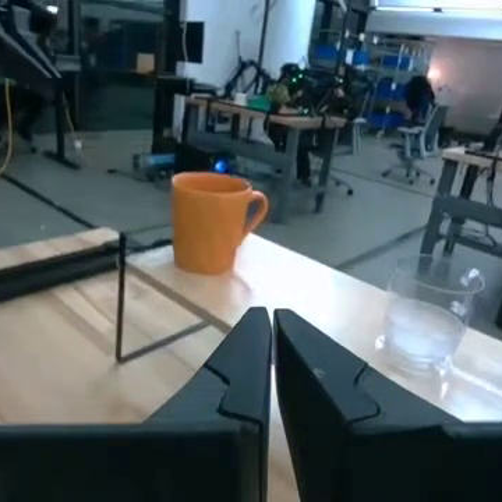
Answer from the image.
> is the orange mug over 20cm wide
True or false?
false
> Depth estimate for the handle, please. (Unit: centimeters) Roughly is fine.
52cm
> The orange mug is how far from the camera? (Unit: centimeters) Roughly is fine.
47cm
